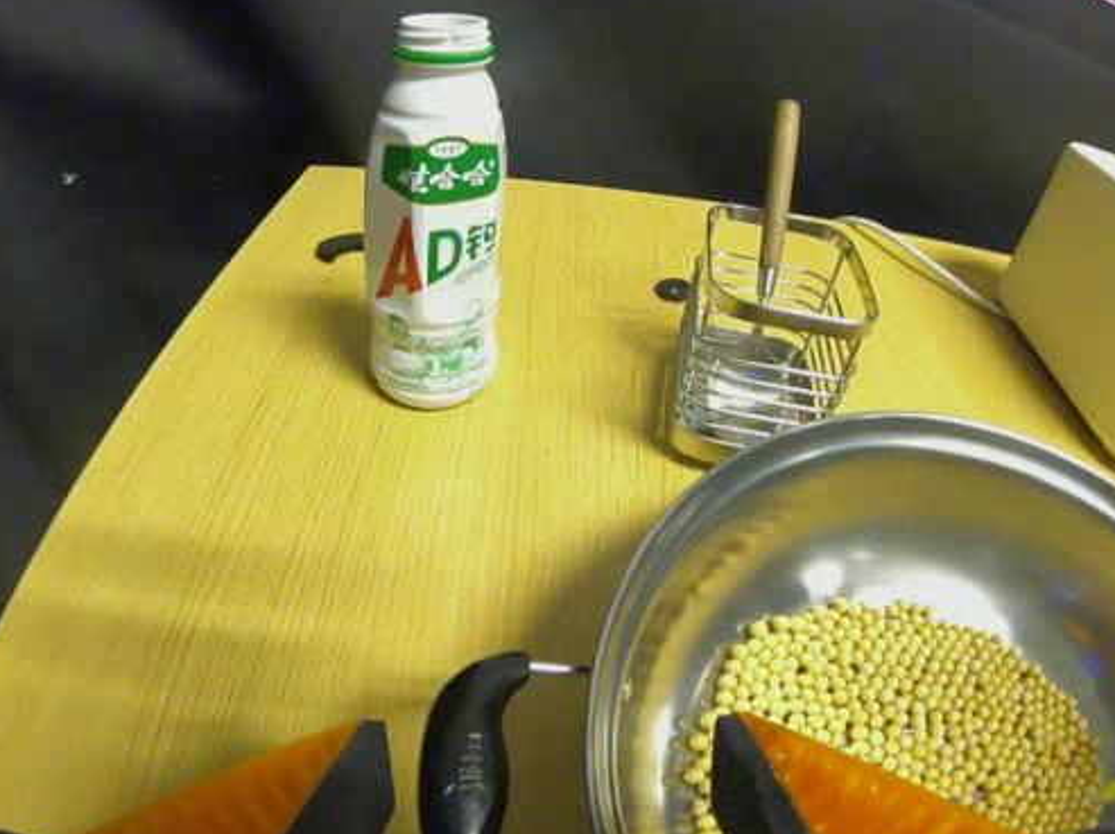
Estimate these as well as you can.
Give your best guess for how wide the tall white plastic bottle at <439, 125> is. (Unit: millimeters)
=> 53 millimeters
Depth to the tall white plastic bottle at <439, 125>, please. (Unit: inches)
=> 9.9 inches
